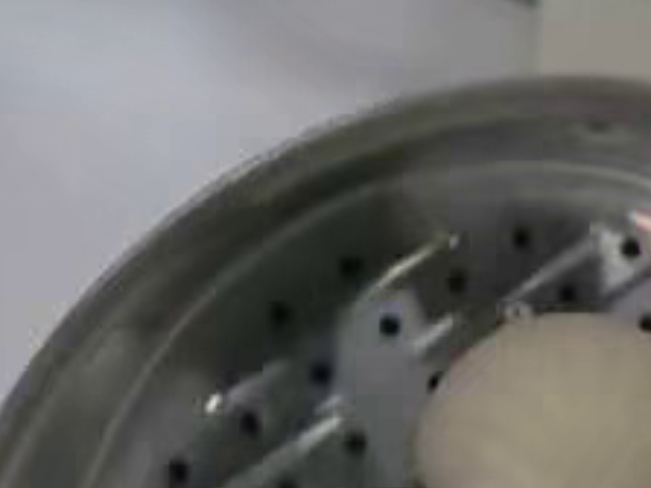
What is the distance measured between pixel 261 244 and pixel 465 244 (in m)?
0.06

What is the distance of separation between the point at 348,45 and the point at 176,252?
24.1 centimetres

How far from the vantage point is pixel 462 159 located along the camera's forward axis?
0.884 ft

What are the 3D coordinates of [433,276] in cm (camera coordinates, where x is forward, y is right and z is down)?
(29.7, 3.3, 1.0)

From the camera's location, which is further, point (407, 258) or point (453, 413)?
point (407, 258)

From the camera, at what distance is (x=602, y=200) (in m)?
0.29

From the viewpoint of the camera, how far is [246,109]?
1.525ft

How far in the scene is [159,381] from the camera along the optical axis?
29.4 centimetres

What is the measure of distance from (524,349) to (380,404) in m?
0.07

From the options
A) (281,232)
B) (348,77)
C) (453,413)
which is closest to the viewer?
(453,413)

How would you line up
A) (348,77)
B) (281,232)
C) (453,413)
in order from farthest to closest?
1. (348,77)
2. (281,232)
3. (453,413)

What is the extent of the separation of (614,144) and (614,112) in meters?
0.02

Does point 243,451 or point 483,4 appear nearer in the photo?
point 243,451

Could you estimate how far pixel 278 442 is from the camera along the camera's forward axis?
0.967ft

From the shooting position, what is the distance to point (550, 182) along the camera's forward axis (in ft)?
0.93

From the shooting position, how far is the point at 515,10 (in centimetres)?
46.2

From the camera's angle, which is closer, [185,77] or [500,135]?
[500,135]

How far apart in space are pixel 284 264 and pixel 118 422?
6.4cm

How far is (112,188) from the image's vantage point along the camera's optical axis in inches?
18.26

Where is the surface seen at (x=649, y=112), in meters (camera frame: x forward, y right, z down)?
(0.227, 0.079, -0.033)

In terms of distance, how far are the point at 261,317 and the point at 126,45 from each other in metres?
0.22

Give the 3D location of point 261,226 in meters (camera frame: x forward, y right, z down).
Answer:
(0.272, -0.016, -0.004)

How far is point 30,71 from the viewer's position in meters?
0.47
